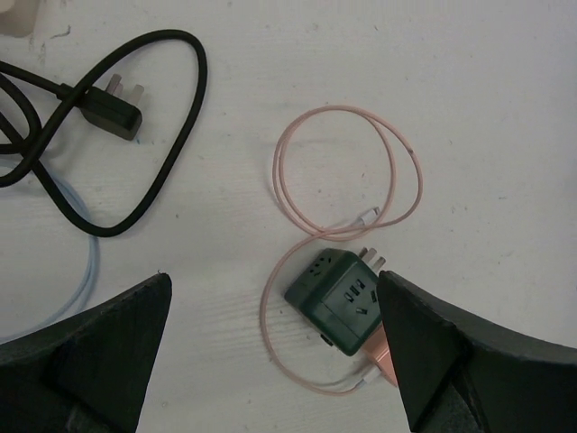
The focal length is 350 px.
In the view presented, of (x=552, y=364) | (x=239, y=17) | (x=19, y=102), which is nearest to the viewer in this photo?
(x=552, y=364)

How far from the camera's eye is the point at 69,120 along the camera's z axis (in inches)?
9.87

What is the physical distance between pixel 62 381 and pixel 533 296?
422 millimetres

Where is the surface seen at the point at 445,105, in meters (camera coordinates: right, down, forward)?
(0.148, -0.112, 0.341)

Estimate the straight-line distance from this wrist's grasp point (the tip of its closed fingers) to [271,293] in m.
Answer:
0.146

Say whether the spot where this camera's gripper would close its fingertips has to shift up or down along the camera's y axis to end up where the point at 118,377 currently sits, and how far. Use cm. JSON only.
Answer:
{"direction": "down", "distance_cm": 2.1}

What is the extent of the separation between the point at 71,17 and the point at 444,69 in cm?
32.1

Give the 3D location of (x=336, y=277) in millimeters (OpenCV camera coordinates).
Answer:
(30, 40, 246)

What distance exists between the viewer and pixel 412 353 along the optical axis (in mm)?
110

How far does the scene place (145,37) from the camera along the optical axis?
258mm

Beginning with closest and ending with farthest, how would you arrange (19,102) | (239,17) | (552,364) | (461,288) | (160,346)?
(552,364) → (19,102) → (160,346) → (239,17) → (461,288)

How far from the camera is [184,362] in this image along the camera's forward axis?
0.885ft

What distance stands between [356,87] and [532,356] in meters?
0.289

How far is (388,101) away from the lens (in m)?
0.323

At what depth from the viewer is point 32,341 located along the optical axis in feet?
0.265

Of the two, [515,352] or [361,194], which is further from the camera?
[361,194]

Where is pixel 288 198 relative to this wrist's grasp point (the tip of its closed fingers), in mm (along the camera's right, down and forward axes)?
(4, -41, 145)

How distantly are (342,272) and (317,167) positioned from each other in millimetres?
100

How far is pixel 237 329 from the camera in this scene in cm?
28.1

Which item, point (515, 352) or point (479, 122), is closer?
point (515, 352)

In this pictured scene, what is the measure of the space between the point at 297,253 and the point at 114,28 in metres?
0.223

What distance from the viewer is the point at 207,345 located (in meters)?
0.275

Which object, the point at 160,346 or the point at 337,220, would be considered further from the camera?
the point at 337,220

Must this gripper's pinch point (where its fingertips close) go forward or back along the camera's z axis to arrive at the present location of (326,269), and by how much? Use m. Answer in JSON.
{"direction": "forward", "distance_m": 0.107}

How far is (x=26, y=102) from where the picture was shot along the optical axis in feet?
0.739

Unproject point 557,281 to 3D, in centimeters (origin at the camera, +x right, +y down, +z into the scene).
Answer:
(28.5, 6.8, 37.6)

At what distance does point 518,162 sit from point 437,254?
0.455 ft
